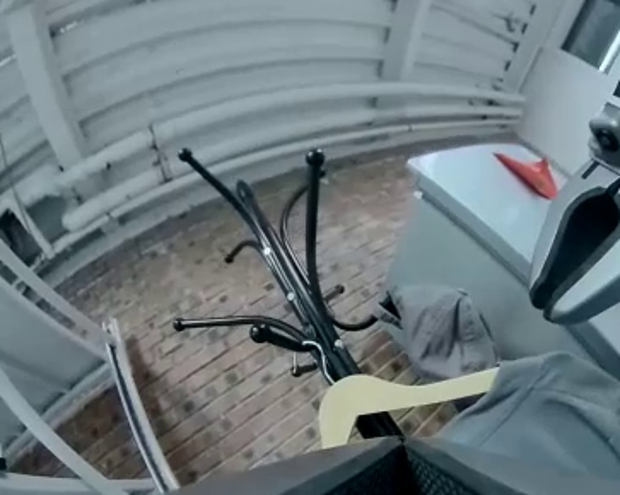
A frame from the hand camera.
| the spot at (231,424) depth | 0.69 meters |
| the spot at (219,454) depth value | 0.63 meters |
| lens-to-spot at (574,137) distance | 1.87 meters |
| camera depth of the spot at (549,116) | 2.07 meters |
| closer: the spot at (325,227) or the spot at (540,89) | the spot at (325,227) |
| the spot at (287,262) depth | 0.43 meters |
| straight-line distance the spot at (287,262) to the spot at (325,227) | 0.83 meters |
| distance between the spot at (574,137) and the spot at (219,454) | 3.82 meters |
